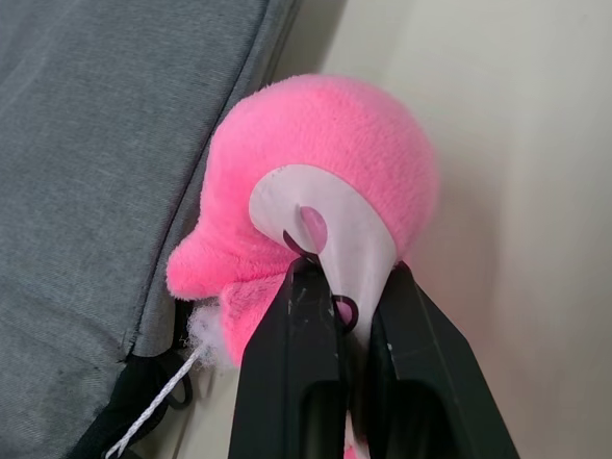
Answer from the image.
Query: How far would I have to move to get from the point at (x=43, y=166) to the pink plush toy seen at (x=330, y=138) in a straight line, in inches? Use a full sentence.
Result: The segment joining the point at (x=43, y=166) and the pink plush toy seen at (x=330, y=138) has a length of 5.8 inches.
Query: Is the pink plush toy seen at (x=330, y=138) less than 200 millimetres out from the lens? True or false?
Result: True
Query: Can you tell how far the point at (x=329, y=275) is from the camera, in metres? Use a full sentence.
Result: The point at (x=329, y=275) is at a depth of 0.073 metres.
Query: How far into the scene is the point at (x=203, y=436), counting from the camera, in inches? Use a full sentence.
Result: In camera coordinates, the point at (x=203, y=436) has a depth of 5.5 inches.
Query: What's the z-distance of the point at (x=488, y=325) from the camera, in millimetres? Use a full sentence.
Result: Seen from the camera, the point at (x=488, y=325) lies at a depth of 114 millimetres.
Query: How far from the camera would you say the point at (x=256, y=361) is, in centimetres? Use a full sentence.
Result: From the viewpoint of this photo, the point at (x=256, y=361) is 6.2 centimetres away.
